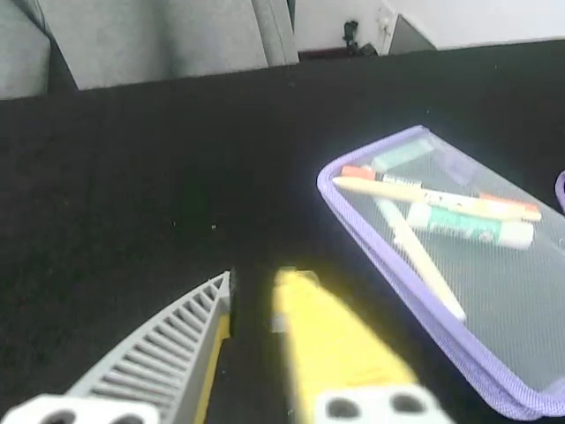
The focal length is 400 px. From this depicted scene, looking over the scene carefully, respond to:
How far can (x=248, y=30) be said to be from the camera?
583 millimetres

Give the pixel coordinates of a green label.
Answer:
(472,226)

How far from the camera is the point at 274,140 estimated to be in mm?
410

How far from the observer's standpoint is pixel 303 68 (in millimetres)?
506

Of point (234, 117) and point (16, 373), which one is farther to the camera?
point (234, 117)

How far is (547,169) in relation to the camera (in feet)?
1.159

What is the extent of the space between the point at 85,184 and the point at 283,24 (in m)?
0.388

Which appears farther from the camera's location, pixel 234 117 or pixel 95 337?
pixel 234 117

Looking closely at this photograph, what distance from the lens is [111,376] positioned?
0.081 meters

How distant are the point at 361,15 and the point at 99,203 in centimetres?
155.7

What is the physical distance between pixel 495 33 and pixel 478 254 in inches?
37.40

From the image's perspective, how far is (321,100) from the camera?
0.456 m

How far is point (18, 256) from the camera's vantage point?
1.065 feet

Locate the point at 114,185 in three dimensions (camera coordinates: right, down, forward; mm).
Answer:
(-159, -25, 379)

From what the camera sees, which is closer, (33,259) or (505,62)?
(33,259)

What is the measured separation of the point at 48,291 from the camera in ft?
0.983

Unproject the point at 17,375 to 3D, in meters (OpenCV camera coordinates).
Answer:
(-0.170, 0.105, 0.256)

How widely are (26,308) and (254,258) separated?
16.9 centimetres
